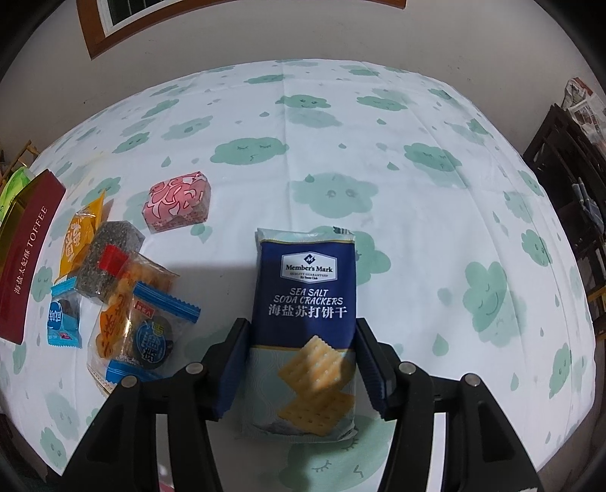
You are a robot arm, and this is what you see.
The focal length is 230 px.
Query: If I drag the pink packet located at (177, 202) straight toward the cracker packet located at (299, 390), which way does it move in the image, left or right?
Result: Right
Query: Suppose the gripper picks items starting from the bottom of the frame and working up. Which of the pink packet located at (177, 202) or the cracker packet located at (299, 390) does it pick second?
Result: The pink packet
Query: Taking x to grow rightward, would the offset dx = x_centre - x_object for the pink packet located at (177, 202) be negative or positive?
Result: Positive
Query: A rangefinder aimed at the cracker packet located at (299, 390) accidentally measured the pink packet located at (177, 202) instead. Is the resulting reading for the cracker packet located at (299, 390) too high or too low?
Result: Too high
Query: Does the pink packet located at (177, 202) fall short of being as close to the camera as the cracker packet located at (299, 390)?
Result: Yes
